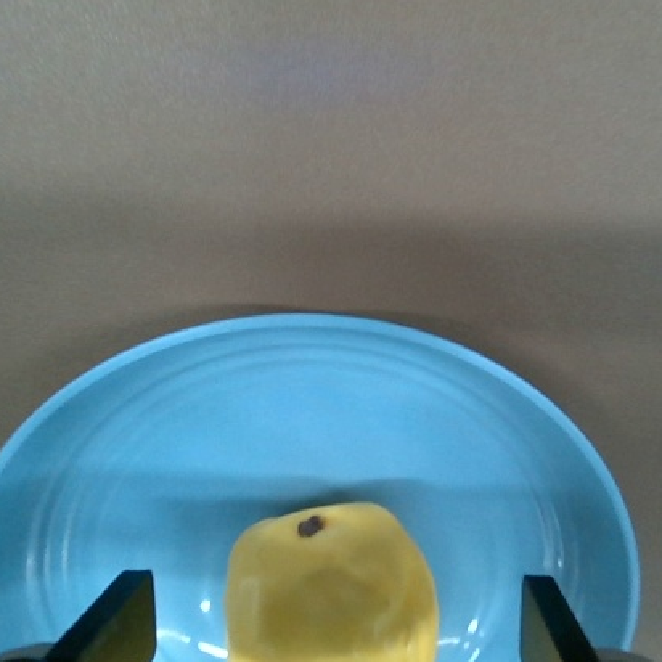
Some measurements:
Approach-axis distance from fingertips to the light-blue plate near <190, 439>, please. Approximately 2.4 centimeters
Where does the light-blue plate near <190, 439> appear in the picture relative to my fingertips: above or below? Above
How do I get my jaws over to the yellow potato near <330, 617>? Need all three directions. Left 0.3 centimeters, down 0.3 centimeters and back 1.1 centimeters
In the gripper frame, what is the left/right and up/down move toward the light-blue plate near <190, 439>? Left 4.6 centimeters and up 3.4 centimeters
